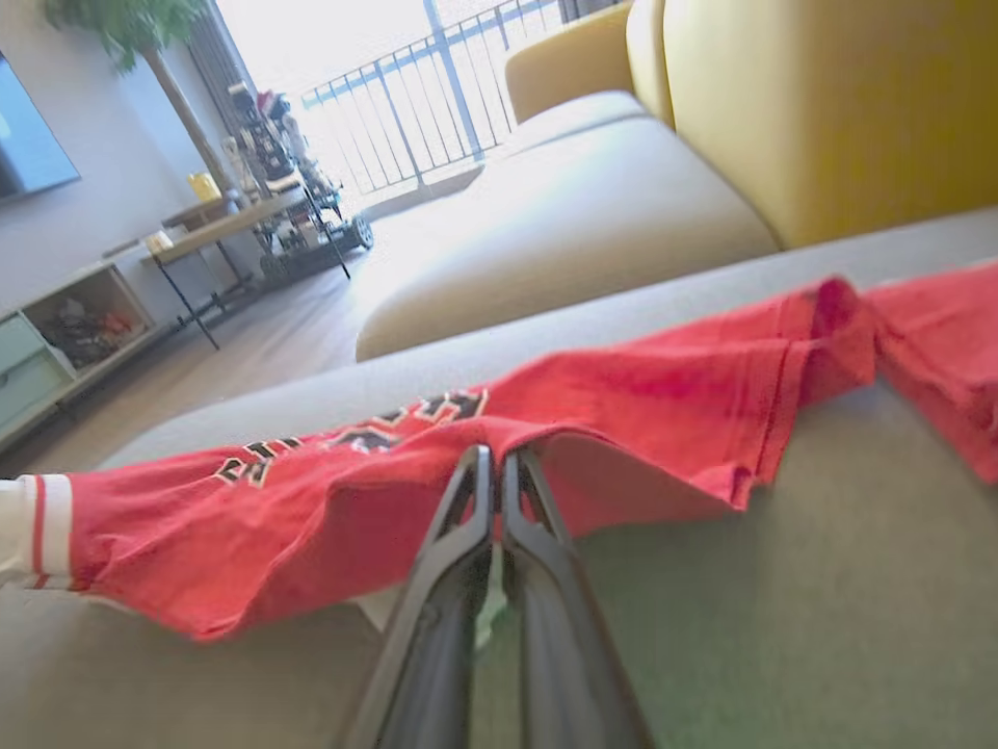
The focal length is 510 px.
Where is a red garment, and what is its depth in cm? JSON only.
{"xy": [233, 537], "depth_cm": 22.9}
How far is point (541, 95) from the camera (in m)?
2.55
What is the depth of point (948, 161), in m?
0.45
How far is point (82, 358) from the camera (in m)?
2.21
